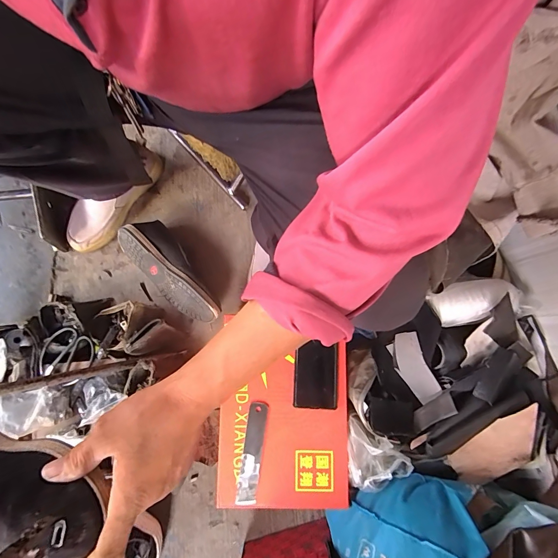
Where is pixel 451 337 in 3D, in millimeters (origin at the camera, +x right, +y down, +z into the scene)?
(284, 97, 561)

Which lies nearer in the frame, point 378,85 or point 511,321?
point 378,85

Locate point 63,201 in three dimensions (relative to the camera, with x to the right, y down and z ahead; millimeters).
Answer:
(-467, -168, 736)

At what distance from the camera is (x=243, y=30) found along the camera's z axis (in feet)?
0.602

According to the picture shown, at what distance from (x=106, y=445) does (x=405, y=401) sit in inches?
19.73

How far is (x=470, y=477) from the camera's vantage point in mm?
530

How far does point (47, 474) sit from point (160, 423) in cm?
10.6

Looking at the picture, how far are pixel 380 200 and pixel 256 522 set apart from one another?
2.266 feet

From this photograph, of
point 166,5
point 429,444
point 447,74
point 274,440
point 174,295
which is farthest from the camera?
point 174,295

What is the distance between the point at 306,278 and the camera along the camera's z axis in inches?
10.48

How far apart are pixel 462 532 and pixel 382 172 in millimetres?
511

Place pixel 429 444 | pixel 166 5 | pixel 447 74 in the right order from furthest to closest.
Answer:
1. pixel 429 444
2. pixel 166 5
3. pixel 447 74

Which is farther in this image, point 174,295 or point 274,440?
point 174,295

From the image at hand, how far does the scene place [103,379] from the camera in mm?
621

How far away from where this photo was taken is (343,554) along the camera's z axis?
53.3 centimetres

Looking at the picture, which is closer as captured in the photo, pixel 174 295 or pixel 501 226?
pixel 501 226

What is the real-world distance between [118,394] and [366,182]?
59.9 centimetres

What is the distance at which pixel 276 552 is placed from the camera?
1.936 ft

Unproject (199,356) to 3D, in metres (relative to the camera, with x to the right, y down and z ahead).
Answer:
(-0.067, 0.065, 0.286)

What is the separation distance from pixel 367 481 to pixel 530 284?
429mm

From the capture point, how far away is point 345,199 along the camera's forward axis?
21.8 centimetres

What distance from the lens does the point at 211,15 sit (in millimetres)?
177

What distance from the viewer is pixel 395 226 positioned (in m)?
0.224
